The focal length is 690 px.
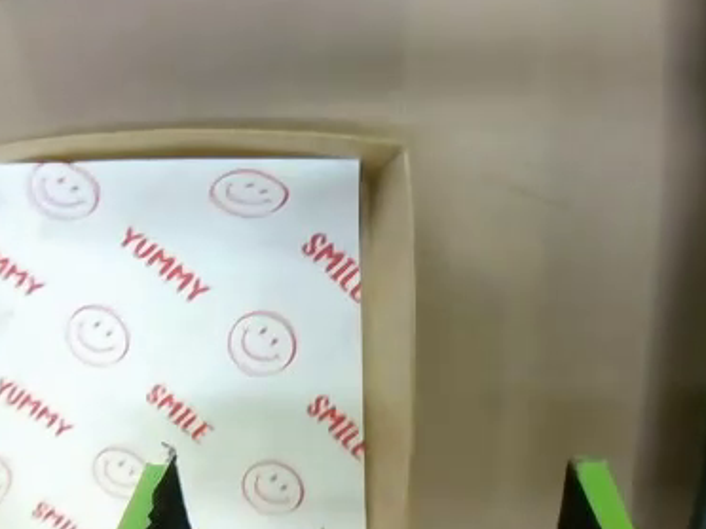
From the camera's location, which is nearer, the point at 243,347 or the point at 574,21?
the point at 574,21

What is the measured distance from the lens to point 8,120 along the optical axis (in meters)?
0.171

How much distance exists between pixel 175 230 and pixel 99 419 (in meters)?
0.065

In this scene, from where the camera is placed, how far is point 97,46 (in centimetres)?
16.5

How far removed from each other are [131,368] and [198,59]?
0.281ft

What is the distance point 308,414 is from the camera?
0.183 metres

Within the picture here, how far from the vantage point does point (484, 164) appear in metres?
0.166

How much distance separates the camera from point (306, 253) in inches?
6.79

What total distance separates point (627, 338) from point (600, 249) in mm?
26

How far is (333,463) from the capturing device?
0.186 metres

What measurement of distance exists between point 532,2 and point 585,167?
0.043m

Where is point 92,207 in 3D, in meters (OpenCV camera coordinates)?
(-0.063, -0.014, 0.159)

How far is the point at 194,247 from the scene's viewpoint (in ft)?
0.561

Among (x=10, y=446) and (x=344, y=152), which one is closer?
(x=344, y=152)

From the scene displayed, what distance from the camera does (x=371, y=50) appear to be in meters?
0.162

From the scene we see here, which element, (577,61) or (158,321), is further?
(158,321)

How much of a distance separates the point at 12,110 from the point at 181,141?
55 millimetres

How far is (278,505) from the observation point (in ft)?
0.625

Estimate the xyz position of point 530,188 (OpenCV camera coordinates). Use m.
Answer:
(0.044, -0.019, 0.166)

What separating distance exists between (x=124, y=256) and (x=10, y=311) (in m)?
0.037

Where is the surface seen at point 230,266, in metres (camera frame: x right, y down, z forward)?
(-0.031, 0.000, 0.174)
